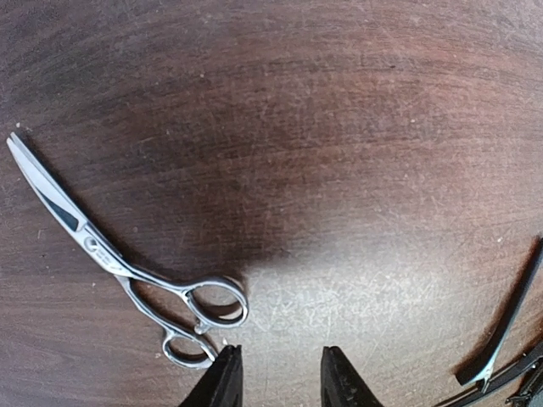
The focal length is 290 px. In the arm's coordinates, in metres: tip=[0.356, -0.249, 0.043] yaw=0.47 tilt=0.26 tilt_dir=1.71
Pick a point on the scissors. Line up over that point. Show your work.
Scissors: pixel (55, 199)
Where the gripper would land: (275, 312)
Gap right in the picture ≈ -0.103 m
Gap up in the picture ≈ 0.056 m
Picture right, in the arm's axes = (cos(yaw), sin(yaw)) = (cos(0.47), sin(0.47)) = (0.892, 0.453)
Picture up, in the arm's axes = (-sin(yaw), cos(yaw)) = (-0.453, 0.892)
Move = gap right × picture right + gap up × picture up = -0.103 × (0.892, 0.453) + 0.056 × (-0.453, 0.892) = (-0.117, 0.003) m
Goal = tip + move = (0.356, -0.249) + (-0.117, 0.003) = (0.239, -0.246) m
Length of the move = √((-0.117)² + 0.003²) = 0.117 m
Lined up already (within 0.02 m)? 0.117 ≥ 0.02, so no
